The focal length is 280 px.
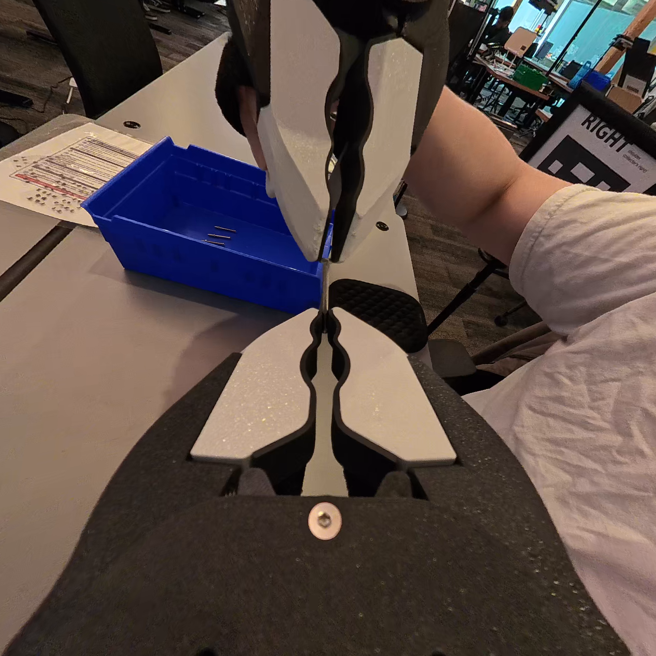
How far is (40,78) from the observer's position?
185.0cm

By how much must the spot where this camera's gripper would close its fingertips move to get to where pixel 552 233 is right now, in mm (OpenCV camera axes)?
(231, -88, 137)

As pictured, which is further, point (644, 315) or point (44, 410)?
point (44, 410)

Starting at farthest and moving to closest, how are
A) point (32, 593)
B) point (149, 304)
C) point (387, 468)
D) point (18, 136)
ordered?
point (18, 136)
point (149, 304)
point (32, 593)
point (387, 468)

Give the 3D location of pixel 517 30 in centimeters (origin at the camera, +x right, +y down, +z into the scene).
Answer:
(244.2, -383.1, 354.1)

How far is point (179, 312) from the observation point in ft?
1.238

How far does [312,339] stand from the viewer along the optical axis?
0.103 meters

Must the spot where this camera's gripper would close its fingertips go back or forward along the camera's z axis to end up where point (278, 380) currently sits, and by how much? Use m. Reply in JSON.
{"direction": "back", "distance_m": 0.059}

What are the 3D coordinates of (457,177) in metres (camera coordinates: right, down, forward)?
(0.135, -0.157, 0.287)

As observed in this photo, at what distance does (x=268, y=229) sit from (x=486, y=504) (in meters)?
0.541

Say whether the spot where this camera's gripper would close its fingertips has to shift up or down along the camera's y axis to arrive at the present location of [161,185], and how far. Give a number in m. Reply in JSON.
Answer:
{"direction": "up", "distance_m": 0.221}

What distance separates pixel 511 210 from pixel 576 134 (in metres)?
0.424

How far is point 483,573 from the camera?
0.044m

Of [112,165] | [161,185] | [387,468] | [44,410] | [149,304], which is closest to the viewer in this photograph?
[387,468]

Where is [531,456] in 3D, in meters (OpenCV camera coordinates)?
(0.205, 0.130, 0.278)

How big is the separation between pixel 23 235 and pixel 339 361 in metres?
0.523

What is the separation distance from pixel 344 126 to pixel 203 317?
1.066 feet

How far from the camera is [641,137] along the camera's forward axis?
1.512 ft

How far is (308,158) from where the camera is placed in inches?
4.05

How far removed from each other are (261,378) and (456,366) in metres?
0.623

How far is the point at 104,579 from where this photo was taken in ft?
0.138

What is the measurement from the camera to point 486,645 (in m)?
0.037

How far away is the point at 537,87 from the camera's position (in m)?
3.174

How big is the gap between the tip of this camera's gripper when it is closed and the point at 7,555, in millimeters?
321

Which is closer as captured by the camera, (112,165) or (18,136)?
(112,165)

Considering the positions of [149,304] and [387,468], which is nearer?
[387,468]

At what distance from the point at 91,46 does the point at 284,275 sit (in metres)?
1.056
